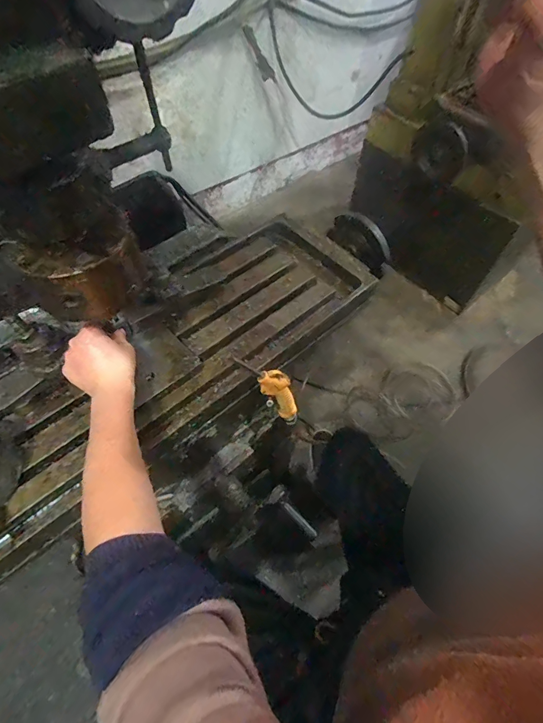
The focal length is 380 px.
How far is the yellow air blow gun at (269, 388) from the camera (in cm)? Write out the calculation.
Opposite edges: (235, 356), (288, 424)
Actual span ≈ 13.6 cm
Apparent span = sqrt((288 - 235)^2 + (424 - 356)^2) = 86 px
Distance = focal length * actual span / apparent span = 380 * 13.6 / 86 = 60.1 cm
